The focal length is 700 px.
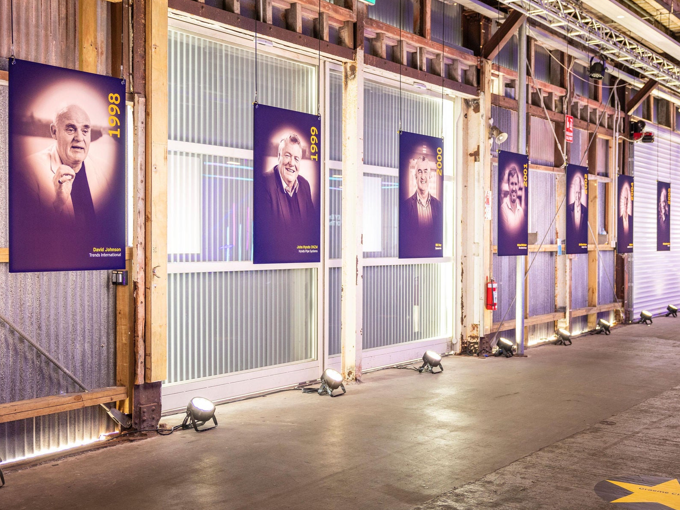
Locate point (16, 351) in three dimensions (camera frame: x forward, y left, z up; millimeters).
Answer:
(5882, 2706, -804)

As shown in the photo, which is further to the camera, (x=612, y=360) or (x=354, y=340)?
(x=612, y=360)

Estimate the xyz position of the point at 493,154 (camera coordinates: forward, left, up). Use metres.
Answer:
(12.15, -2.71, 1.77)

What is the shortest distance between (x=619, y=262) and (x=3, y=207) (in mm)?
14058

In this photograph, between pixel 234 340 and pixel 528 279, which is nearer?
pixel 234 340

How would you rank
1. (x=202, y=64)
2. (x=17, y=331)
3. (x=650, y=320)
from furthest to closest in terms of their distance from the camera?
1. (x=650, y=320)
2. (x=202, y=64)
3. (x=17, y=331)

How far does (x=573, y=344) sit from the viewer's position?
1338 centimetres

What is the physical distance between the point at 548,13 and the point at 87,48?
780 centimetres

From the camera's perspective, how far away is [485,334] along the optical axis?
1170 cm

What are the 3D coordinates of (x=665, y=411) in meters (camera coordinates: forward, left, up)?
(7.75, -3.67, -1.76)

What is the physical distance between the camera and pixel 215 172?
7854 mm

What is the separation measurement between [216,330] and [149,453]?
202 centimetres

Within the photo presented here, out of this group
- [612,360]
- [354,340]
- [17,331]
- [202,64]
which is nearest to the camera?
[17,331]

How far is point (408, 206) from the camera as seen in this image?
9.86m

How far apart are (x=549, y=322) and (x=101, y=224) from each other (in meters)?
10.3

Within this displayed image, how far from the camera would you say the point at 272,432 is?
6.75 m

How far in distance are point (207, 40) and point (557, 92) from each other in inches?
331

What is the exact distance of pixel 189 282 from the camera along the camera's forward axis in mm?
7567

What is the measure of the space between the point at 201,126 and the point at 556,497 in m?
5.18

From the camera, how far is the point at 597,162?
1564 cm

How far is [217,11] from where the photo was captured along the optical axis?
738 centimetres

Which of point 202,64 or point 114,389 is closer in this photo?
point 114,389

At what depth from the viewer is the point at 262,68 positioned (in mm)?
8405
